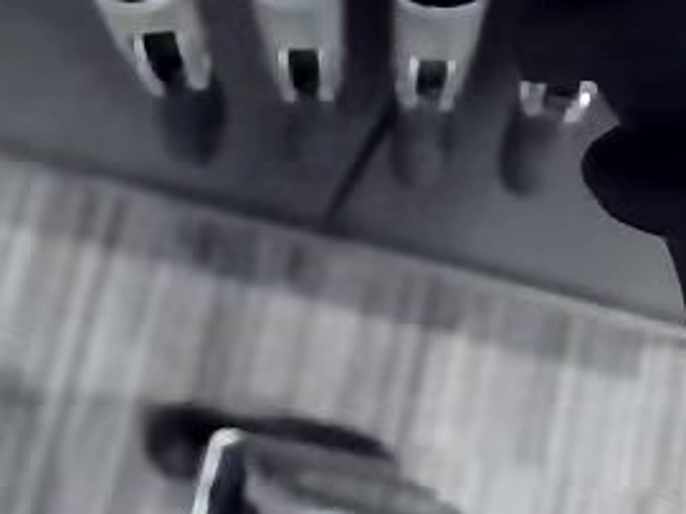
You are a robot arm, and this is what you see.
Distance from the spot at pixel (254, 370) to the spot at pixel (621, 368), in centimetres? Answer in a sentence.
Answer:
The spot at pixel (621, 368) and the spot at pixel (254, 370) are 33.3 cm apart.
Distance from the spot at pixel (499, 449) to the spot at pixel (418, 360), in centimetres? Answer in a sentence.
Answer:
The spot at pixel (418, 360) and the spot at pixel (499, 449) are 10.7 cm apart.
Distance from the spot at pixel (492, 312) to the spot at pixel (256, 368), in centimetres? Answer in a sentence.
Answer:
The spot at pixel (256, 368) and the spot at pixel (492, 312) are 21.2 cm apart.
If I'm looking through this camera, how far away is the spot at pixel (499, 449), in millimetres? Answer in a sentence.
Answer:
The z-distance from the camera to the spot at pixel (499, 449) is 659 mm.
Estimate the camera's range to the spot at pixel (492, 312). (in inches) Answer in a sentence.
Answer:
The spot at pixel (492, 312) lies at roughly 26.5 in from the camera.
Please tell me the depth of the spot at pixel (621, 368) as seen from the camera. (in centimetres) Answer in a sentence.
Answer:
From the viewpoint of this photo, the spot at pixel (621, 368) is 68.6 cm away.
